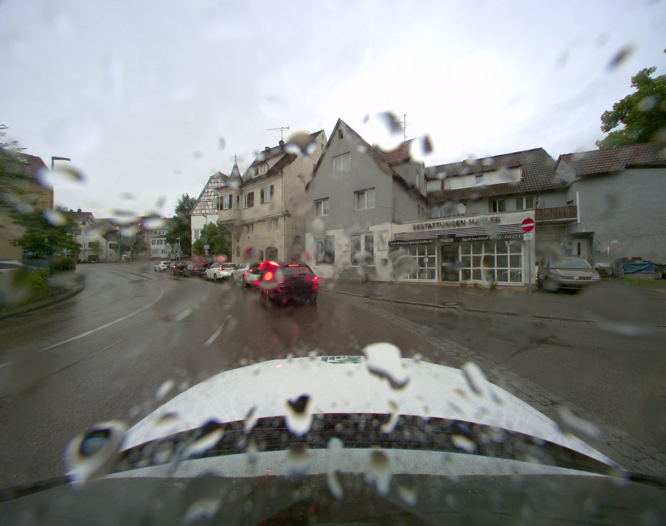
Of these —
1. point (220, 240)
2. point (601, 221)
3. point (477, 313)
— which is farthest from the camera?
point (220, 240)

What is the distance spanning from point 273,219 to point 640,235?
2710 centimetres

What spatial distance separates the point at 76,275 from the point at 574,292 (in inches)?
1077

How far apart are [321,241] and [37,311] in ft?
48.1

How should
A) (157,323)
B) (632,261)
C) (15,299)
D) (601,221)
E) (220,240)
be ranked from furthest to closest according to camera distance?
(220,240)
(601,221)
(632,261)
(15,299)
(157,323)

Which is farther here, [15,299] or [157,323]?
[15,299]

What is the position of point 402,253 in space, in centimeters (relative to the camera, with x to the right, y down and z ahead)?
(413, -51, 1579)

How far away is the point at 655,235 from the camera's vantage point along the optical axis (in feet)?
53.2

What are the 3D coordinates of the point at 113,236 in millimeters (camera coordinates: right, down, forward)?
(-60459, -6737, 67147)

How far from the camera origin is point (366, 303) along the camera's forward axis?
8.70 meters

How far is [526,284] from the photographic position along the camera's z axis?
38.5 ft

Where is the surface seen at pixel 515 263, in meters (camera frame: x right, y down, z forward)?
(8.72, 0.11, 12.23)

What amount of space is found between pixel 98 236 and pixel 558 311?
89.9 meters

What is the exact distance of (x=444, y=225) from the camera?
13.8m

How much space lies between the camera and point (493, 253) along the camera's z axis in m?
12.2

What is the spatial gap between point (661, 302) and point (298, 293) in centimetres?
1294

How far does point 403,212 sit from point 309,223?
7429 mm

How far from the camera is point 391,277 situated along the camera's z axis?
607 inches

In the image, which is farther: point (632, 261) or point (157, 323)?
point (632, 261)

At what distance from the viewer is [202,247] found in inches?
1504

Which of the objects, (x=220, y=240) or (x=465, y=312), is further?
(x=220, y=240)

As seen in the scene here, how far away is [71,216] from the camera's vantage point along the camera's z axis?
13.8 metres

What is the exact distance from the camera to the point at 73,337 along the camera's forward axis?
17.8 ft
